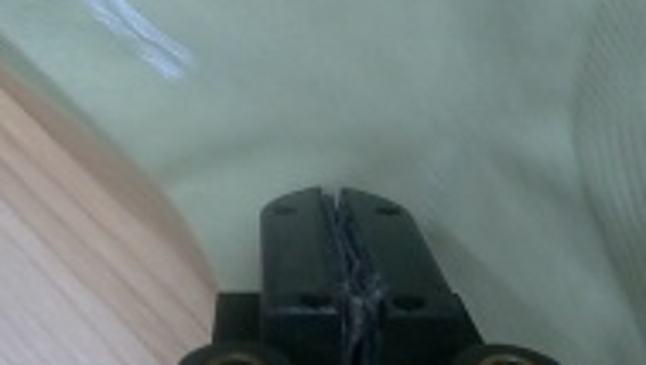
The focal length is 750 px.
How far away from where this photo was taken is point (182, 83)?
115 millimetres

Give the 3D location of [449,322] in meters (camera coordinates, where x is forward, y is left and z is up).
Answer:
(0.075, -0.012, -0.014)

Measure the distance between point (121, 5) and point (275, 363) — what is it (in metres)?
0.08

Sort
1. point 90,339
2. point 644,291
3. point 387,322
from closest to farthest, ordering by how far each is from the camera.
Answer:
point 387,322 → point 644,291 → point 90,339

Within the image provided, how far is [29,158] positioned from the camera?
0.13 metres

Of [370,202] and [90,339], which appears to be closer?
[370,202]

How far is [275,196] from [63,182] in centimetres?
4.5

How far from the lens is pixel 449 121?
10.5 cm

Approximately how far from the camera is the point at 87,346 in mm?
121

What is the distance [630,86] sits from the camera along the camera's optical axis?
0.10 meters

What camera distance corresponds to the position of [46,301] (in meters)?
0.12

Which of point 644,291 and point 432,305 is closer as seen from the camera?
point 432,305

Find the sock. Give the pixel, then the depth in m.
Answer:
(353,1), 0.116 m

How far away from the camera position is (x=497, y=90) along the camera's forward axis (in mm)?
106

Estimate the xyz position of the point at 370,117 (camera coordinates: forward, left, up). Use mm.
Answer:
(107, -7, 9)

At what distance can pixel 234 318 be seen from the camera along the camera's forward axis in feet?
0.28

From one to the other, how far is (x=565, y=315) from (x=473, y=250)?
0.01 metres
